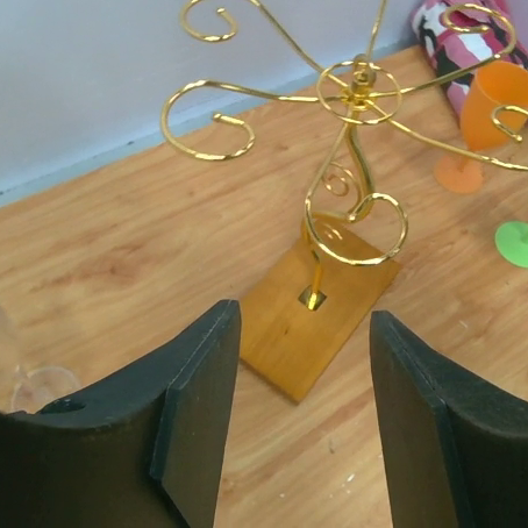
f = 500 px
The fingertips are 0.398 metres off the table.
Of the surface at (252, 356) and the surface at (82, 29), the surface at (82, 29) is higher.
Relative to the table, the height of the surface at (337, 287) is 0.019 metres.
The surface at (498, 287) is 0.000 metres above the table.
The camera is 0.534 metres above the table.
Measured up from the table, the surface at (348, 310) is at 0.019 metres.
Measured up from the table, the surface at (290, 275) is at 0.019 metres.
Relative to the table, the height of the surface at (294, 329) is 0.019 metres.
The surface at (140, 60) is 0.111 metres above the table.
